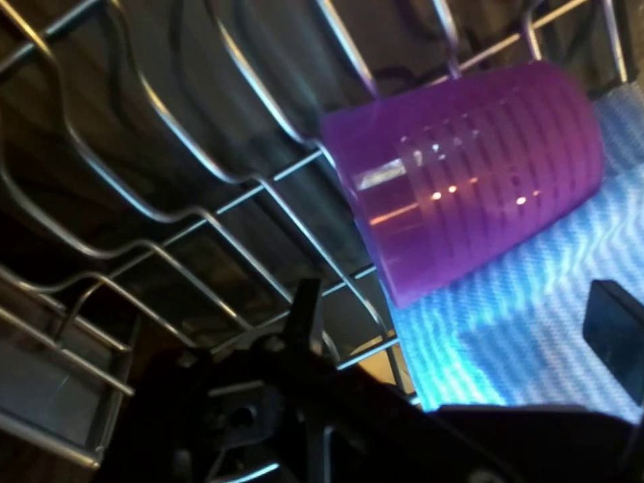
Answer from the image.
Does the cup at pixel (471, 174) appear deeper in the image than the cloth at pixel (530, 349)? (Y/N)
N.

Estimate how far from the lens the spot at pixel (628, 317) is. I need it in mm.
About 127 millimetres.

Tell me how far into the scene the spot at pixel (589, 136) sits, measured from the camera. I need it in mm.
About 158 millimetres.

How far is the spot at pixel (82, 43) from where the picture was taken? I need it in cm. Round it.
About 19 centimetres.

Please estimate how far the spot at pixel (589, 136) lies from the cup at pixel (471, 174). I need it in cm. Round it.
About 4 centimetres.

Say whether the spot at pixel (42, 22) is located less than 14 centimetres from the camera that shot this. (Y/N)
N.

